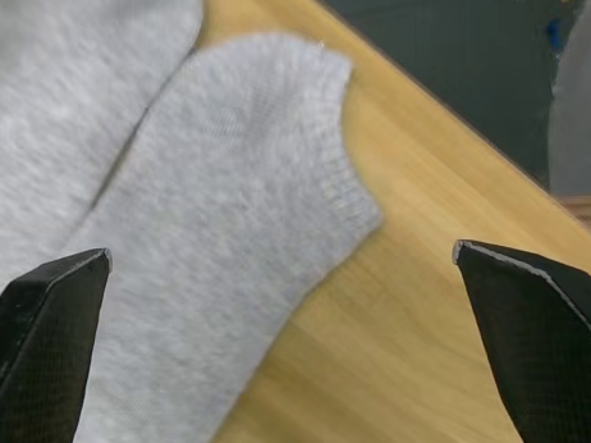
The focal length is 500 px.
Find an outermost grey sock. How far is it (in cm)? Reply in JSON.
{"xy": [215, 273], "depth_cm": 17.8}
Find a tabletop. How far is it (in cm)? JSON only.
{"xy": [434, 414], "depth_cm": 19.4}
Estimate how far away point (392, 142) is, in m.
0.190
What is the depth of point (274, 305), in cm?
18.2
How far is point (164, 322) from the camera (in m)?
0.174
